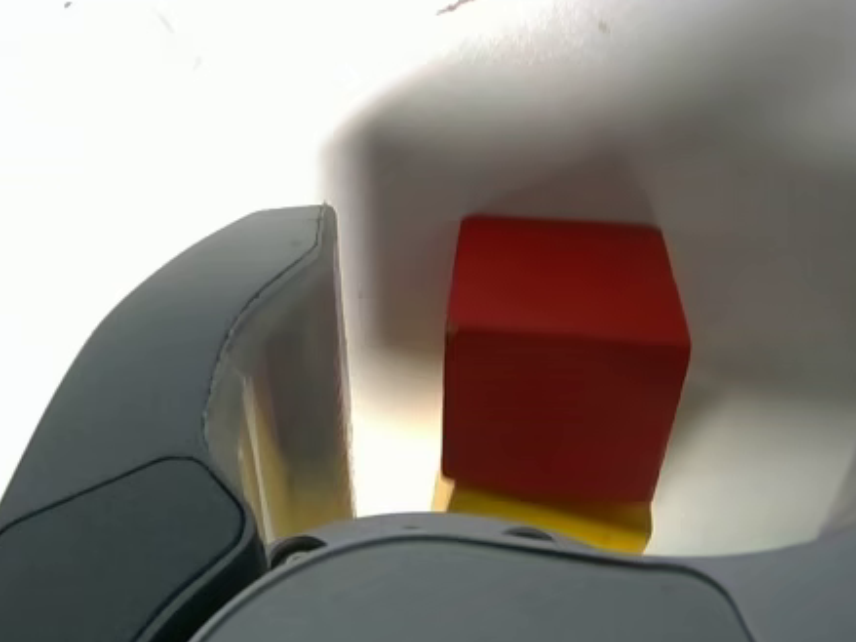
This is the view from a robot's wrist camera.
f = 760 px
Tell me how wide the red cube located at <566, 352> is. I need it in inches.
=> Approx. 1.6 inches.
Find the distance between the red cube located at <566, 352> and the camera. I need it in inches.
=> Approx. 5.1 inches.
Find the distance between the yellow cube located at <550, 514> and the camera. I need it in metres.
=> Approx. 0.149 metres.
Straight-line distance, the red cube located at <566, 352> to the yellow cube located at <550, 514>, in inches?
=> Approx. 1.5 inches.
